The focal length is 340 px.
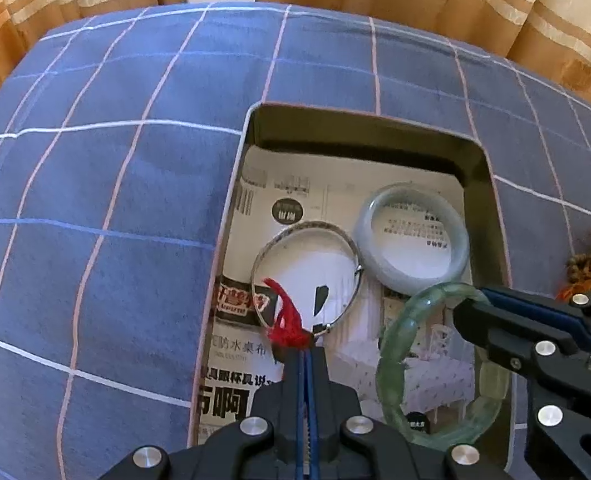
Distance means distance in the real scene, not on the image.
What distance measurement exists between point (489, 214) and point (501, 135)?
133 mm

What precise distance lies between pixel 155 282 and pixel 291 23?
0.282 meters

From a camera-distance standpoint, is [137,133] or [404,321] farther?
[137,133]

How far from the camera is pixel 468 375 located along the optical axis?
0.566 feet

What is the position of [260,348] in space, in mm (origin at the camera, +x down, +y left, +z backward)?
(57, 18, -174)

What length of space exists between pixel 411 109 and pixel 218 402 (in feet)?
0.837

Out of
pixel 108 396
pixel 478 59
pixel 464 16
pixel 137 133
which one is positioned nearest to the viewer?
pixel 108 396

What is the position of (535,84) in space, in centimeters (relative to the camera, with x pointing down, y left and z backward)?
(-19.4, -28.3, -30.5)

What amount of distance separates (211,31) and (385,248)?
269 mm

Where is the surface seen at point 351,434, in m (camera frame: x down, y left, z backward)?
(0.046, -0.013, -0.071)

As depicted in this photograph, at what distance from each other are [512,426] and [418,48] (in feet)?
1.103

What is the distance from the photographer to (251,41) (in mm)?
284

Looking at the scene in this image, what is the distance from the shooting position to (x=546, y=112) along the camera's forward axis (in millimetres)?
285

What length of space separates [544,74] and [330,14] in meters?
0.632

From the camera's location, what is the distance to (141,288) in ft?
0.603

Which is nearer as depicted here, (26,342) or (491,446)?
(491,446)

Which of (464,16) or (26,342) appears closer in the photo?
(26,342)

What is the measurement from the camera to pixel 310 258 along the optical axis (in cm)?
19.8

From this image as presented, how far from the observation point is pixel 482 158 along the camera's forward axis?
190 millimetres

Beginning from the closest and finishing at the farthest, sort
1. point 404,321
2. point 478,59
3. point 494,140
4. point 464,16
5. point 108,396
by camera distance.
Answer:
point 404,321, point 108,396, point 494,140, point 478,59, point 464,16

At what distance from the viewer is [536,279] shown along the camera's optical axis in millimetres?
203

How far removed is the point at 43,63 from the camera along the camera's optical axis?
0.938 ft

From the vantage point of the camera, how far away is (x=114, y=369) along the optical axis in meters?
0.163
